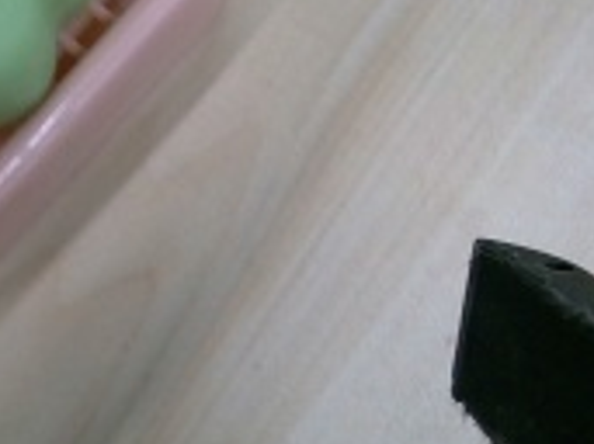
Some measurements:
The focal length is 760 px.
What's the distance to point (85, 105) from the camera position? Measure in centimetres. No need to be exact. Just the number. 14
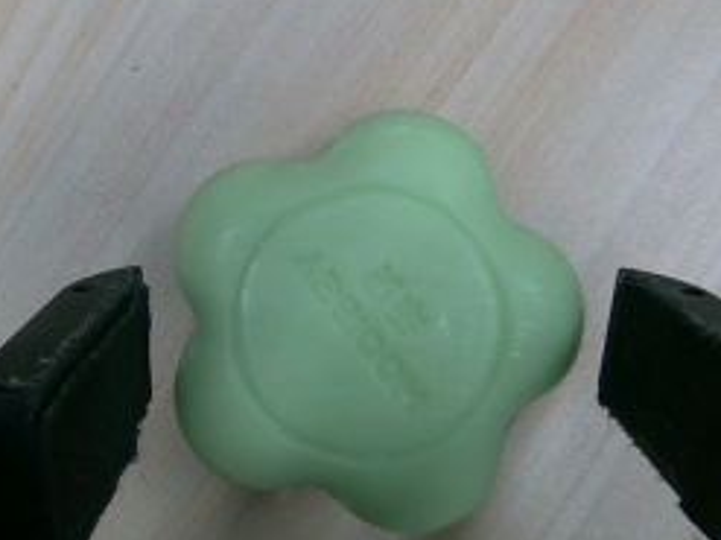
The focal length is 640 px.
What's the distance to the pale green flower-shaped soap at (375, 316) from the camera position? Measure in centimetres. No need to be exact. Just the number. 9
